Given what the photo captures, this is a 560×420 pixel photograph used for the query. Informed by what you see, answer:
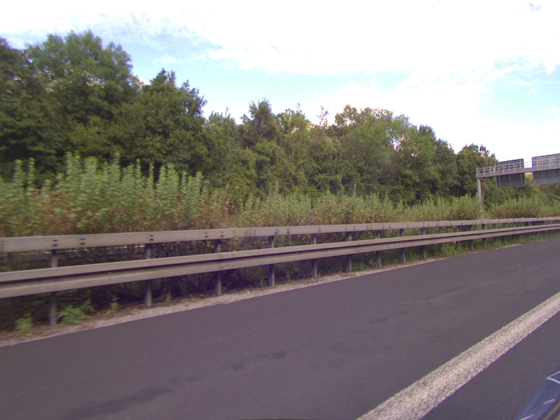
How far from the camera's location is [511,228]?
15995 mm

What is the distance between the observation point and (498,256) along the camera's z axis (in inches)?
431

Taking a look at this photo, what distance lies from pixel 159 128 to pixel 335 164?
2029 centimetres

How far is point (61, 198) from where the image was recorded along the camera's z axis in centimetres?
517

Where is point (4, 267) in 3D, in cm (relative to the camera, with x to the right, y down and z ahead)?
(-405, 82, 511)

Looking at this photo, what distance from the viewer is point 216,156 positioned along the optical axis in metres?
32.1

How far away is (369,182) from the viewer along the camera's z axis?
144 ft

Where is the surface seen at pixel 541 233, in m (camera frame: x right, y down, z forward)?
(15.04, 1.33, 20.06)

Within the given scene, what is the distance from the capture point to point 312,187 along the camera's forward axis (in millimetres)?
37618

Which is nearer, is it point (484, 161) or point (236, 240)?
point (236, 240)

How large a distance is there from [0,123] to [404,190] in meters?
44.1

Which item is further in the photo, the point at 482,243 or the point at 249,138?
the point at 249,138

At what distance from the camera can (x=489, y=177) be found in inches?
2437

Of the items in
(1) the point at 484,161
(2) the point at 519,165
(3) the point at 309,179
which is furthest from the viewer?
(1) the point at 484,161

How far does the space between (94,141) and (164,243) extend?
2107 centimetres

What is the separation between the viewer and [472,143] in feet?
214

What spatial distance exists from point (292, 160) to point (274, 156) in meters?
1.94

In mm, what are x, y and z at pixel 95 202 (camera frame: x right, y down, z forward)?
(-2696, -100, 5056)

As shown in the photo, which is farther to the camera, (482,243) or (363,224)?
(482,243)

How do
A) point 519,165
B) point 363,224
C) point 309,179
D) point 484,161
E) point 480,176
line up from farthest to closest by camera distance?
point 484,161 > point 480,176 > point 519,165 > point 309,179 > point 363,224

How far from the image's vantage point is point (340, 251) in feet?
27.3

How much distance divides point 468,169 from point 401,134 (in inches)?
996

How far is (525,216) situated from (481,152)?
179ft
